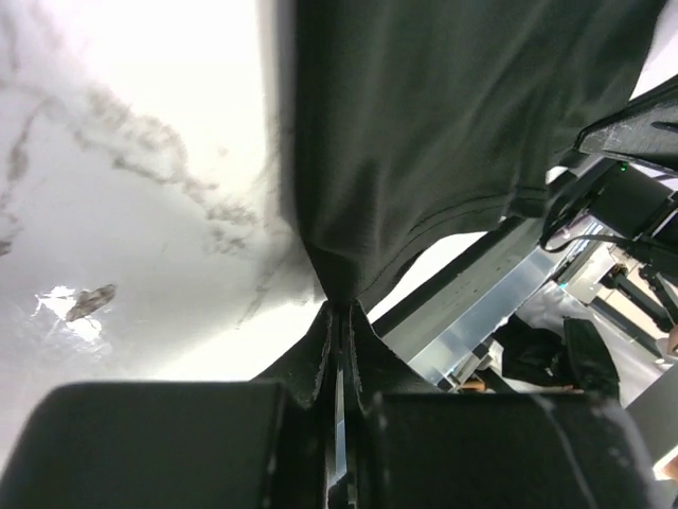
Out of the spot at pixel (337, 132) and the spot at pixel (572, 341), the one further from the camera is the spot at pixel (572, 341).
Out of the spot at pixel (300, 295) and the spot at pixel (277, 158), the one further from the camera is the spot at pixel (300, 295).
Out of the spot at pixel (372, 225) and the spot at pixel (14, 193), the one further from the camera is the spot at pixel (372, 225).
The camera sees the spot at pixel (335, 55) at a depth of eight centimetres.
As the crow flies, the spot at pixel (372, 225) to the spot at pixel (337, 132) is four centimetres.
